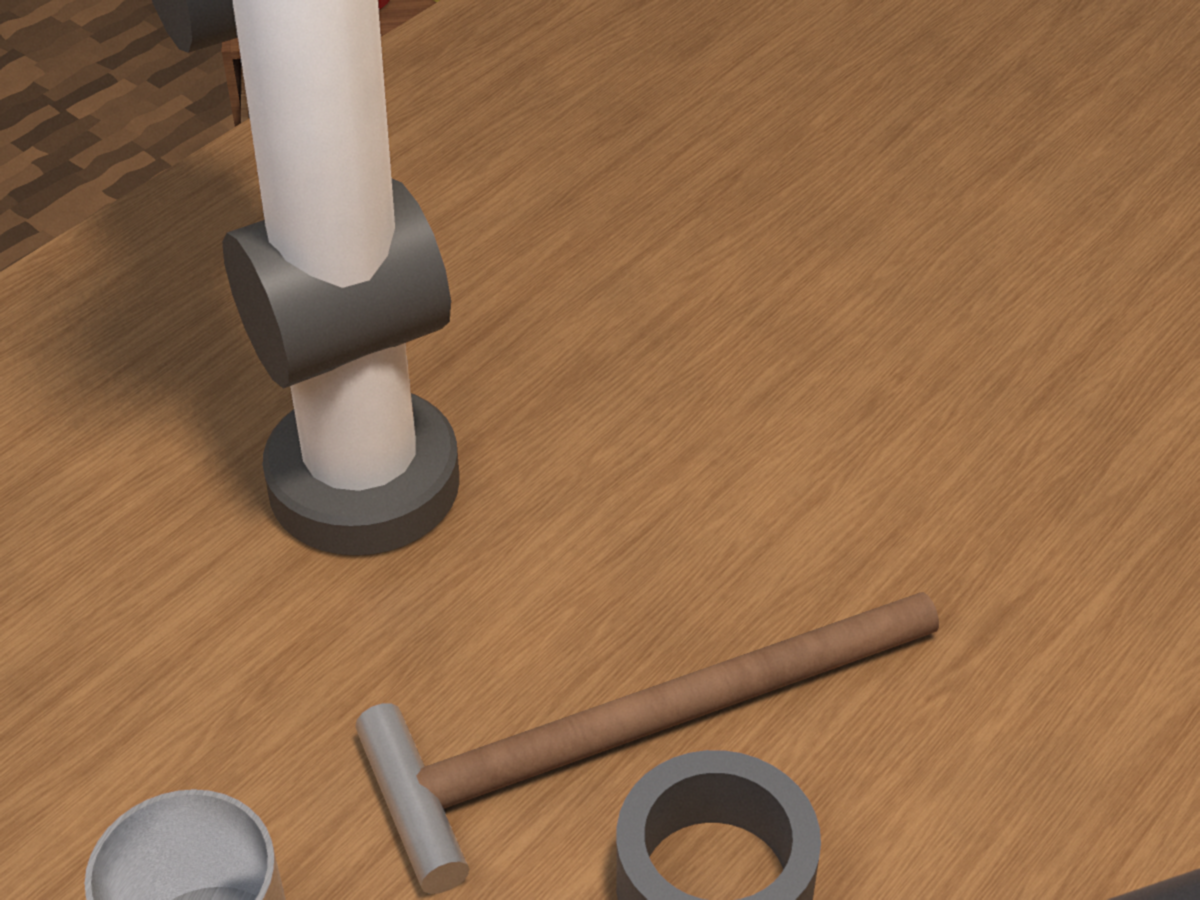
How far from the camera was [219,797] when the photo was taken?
0.93 meters

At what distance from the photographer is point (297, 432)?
1.18m

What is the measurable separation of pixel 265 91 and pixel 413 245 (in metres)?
0.14

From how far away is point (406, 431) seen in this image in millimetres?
1144

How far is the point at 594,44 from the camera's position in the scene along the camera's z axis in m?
1.54

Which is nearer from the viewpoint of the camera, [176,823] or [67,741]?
[176,823]

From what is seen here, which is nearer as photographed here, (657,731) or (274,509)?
(657,731)

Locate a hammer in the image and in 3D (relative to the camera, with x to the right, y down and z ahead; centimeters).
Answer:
(602, 728), at (0.1, 15.3, 104.1)

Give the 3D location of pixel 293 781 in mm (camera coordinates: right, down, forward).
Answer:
(-170, 183, 1045)

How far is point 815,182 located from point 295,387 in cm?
48.3

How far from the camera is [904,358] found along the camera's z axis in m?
1.28

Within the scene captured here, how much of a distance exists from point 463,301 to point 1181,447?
1.615ft

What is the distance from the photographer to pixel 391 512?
1138mm

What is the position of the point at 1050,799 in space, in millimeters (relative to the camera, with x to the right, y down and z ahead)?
(247, 192, 1036)

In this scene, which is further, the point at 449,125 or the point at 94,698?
the point at 449,125

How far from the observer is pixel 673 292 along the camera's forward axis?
4.352 ft

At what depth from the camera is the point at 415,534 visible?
115.9 cm

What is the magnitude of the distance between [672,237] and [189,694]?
0.50 meters
